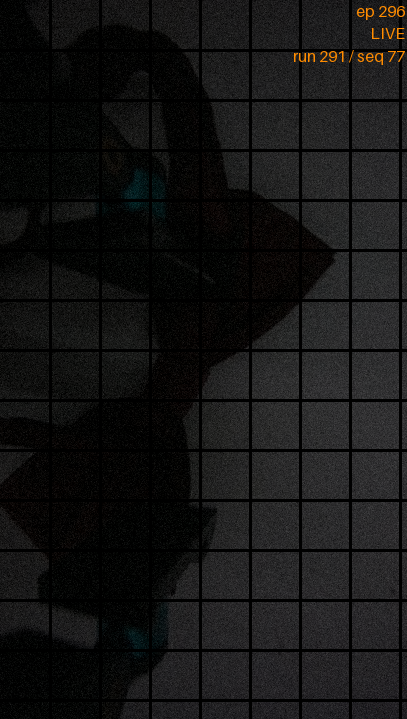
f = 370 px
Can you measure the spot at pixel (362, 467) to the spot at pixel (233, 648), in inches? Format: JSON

{"estimate_in": 2.9}

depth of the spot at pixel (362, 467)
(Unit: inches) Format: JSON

{"estimate_in": 4.9}

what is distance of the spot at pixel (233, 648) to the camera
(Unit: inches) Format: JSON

{"estimate_in": 4.8}

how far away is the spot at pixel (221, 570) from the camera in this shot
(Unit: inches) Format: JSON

{"estimate_in": 4.8}

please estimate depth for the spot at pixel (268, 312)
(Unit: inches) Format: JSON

{"estimate_in": 3.8}

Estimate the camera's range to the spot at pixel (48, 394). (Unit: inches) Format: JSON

{"estimate_in": 4.5}

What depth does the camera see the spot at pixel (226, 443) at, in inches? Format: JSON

{"estimate_in": 4.7}

